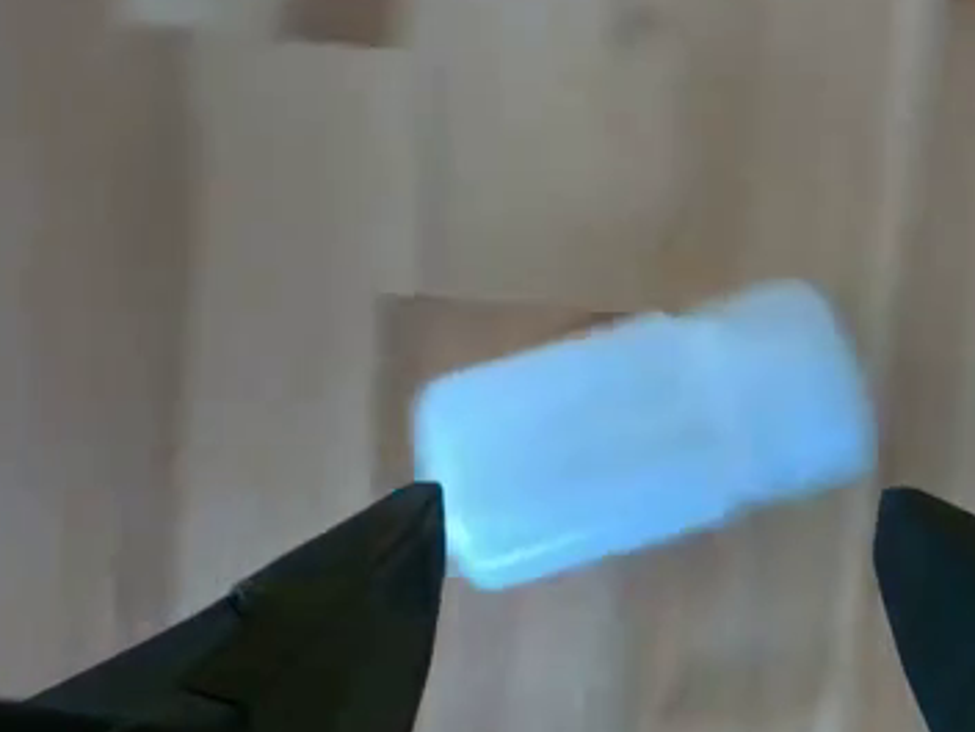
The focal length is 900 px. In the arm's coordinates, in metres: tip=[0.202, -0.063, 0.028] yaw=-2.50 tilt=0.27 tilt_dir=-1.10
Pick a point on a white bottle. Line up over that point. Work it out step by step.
White bottle: at (606, 440)
Spot straight below the gripper: (650, 476)
Gap right in the picture ≈ -0.007 m
Gap up in the picture ≈ 0.006 m
Picture right, in the arm's axes = (cos(yaw), sin(yaw)) = (cos(-2.50), sin(-2.50)) = (-0.801, -0.598)
Picture up, in the arm's axes = (-sin(yaw), cos(yaw)) = (0.598, -0.801)
Move = gap right × picture right + gap up × picture up = -0.007 × (-0.801, -0.598) + 0.006 × (0.598, -0.801) = (0.009, -0.001) m
Target = tip + move = (0.202, -0.063) + (0.009, -0.001) = (0.211, -0.064) m
Length of the move = √(0.009² + (-0.001)²) = 0.009 m
Lined up to begin with (within 0.02 m)? 0.009 < 0.02, so yes
